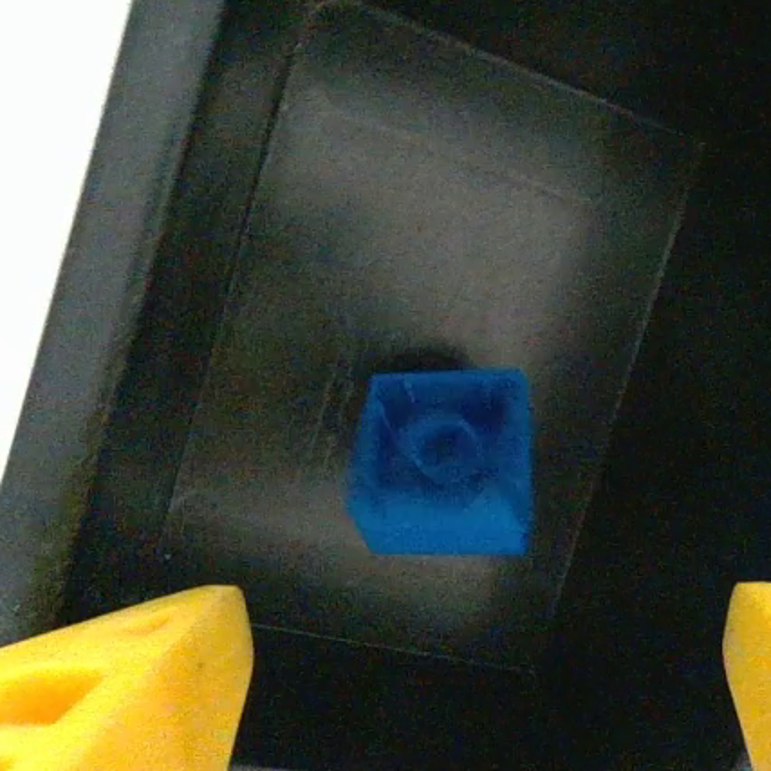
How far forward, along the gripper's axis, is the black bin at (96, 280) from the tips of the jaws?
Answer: In the gripper's forward direction, the gap from the tips to the black bin at (96, 280) measures 0.7 centimeters.
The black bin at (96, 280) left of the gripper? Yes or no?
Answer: yes
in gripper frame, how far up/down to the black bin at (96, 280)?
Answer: The TCP, moving up or down in the gripper frame to center on the black bin at (96, 280), needs to go 4.5 centimeters up.
